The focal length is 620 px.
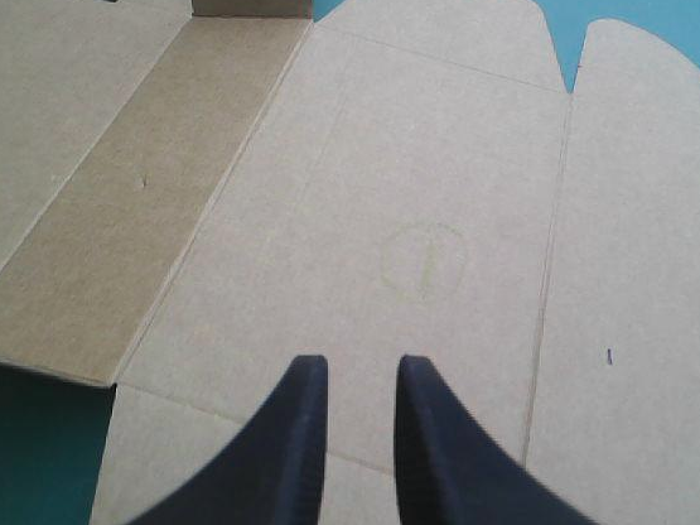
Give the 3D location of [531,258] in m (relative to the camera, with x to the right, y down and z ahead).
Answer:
(0.099, -0.002, 0.340)

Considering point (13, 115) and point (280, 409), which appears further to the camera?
point (13, 115)

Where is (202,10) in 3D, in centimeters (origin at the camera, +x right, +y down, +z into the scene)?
(-11.0, -18.7, 45.9)

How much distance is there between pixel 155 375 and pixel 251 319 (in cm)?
5.1

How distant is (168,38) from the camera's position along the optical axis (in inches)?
17.53

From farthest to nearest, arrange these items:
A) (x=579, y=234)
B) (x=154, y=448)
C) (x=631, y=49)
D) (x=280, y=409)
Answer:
(x=631, y=49) > (x=579, y=234) > (x=154, y=448) > (x=280, y=409)

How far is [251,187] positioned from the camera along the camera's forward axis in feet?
1.19

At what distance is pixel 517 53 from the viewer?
1.439ft

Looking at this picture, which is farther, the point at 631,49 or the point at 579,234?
the point at 631,49

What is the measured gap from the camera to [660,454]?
11.11 inches

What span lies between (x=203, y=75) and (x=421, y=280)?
214 millimetres

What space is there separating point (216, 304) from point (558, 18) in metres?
0.34

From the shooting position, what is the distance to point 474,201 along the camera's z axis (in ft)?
1.19

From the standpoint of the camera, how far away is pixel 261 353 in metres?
0.30

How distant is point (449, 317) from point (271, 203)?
0.393ft

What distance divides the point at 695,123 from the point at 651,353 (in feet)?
0.59

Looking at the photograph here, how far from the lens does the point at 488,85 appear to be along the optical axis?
41.9 cm

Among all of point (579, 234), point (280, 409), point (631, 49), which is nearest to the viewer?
point (280, 409)

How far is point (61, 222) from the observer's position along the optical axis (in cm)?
34.9

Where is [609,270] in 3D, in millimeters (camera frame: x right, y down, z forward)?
(140, 4, 336)

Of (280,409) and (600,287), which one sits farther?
(600,287)

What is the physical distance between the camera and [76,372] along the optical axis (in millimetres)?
295

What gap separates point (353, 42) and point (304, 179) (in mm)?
135
